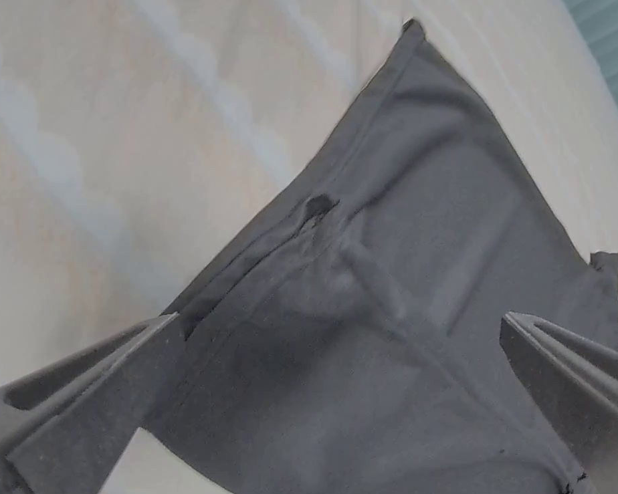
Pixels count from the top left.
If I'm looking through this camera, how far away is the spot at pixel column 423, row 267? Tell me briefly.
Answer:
Close to 8.2 in.
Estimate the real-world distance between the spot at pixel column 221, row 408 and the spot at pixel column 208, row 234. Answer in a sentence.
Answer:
That's roughly 2.8 in.
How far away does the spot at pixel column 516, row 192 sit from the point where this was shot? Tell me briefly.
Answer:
Close to 11.6 in.
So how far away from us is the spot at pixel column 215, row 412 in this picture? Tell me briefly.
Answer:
Approximately 5.4 in.
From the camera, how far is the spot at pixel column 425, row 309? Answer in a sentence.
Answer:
It's 8.0 in away.
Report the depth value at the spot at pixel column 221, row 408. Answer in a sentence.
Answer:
The depth is 5.5 in.
